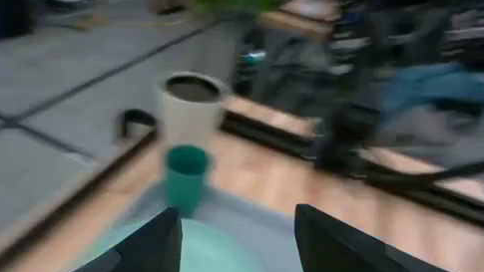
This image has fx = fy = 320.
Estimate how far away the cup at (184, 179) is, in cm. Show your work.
True size ~ 5.9 cm
Edge pixels: (165, 179), (205, 181)
Size in the image = sqrt((205 - 165)**2 + (181 - 179)**2) = 40 px
Depth = focal length * true size / size in the image = 320 * 5.9 / 40 = 47.2 cm
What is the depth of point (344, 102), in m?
0.639
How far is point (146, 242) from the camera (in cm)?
7.7
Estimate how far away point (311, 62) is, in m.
3.078
